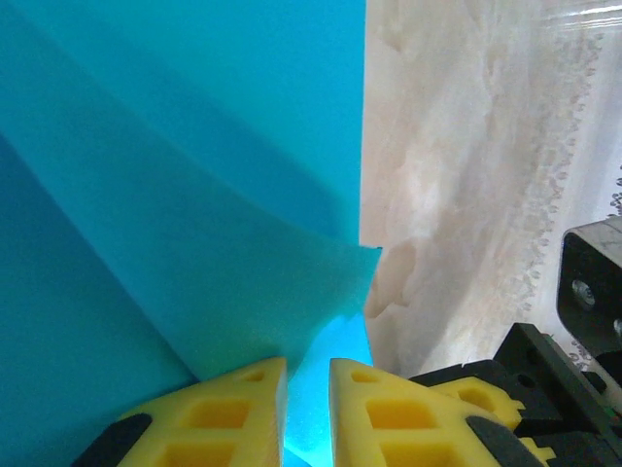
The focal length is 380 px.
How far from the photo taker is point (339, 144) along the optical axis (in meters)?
0.091

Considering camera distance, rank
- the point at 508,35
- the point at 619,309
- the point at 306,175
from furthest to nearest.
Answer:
the point at 508,35 → the point at 619,309 → the point at 306,175

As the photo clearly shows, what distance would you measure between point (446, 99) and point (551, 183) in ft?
0.895

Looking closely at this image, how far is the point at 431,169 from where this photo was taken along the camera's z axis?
0.476 ft

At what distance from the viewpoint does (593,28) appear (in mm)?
343

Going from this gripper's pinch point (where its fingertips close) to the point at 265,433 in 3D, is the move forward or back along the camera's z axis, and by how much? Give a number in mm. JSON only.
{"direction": "back", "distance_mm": 34}

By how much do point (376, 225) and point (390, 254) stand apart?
0.66 inches

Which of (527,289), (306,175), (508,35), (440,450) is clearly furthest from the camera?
(527,289)

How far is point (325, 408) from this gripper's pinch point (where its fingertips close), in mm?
20

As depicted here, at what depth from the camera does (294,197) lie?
0.084 meters

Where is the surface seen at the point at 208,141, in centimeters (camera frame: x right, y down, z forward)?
(-1.7, -1.6, 6.6)

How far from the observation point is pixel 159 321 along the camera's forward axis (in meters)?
0.066

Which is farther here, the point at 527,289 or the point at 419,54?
the point at 527,289

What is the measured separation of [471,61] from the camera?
0.152 metres

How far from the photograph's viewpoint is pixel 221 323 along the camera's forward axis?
0.075 metres

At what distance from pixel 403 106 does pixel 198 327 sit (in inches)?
3.55

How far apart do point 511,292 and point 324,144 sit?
0.975ft

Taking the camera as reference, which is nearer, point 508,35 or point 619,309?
point 619,309

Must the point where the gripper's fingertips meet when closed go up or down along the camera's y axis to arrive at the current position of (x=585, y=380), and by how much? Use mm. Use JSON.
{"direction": "down", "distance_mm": 20}

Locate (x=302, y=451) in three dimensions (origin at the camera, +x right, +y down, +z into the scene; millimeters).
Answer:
(-1, 60, 106)

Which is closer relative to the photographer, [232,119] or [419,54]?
[232,119]

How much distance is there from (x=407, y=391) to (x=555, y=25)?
27.3 cm

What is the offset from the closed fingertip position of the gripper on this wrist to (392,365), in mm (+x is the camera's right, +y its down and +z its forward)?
(35, 18, 63)

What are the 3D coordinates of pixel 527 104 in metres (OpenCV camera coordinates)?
(0.135, -0.080, 0.230)

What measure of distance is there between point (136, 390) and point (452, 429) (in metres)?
0.053

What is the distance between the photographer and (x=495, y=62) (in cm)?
17.3

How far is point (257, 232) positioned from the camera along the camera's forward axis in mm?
74
